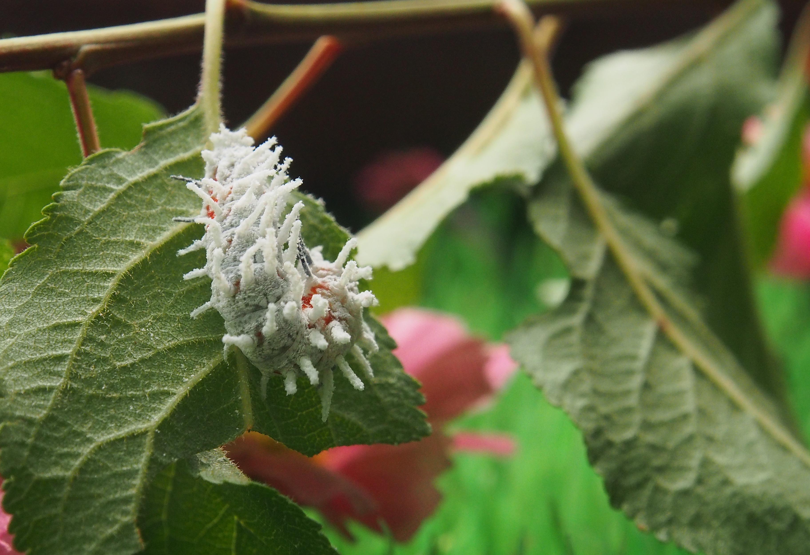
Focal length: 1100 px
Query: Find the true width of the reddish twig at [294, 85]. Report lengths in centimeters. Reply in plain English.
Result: The reddish twig at [294, 85] has a width of 0.3 centimeters.
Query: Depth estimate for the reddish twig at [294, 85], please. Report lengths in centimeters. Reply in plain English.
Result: The reddish twig at [294, 85] appears at a camera distance of 12.9 centimeters.
